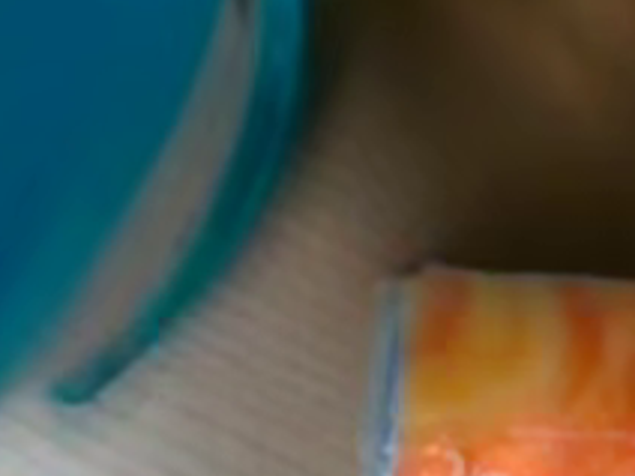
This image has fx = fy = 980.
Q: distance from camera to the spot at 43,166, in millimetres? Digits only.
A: 167
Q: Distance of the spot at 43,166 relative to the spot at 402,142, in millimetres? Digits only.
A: 61
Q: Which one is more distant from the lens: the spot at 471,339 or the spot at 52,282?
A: spot at 52,282
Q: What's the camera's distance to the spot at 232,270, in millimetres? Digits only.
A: 168
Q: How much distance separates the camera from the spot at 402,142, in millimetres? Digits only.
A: 169
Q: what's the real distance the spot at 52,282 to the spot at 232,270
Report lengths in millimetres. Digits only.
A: 31
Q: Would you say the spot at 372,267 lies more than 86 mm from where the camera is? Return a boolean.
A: True
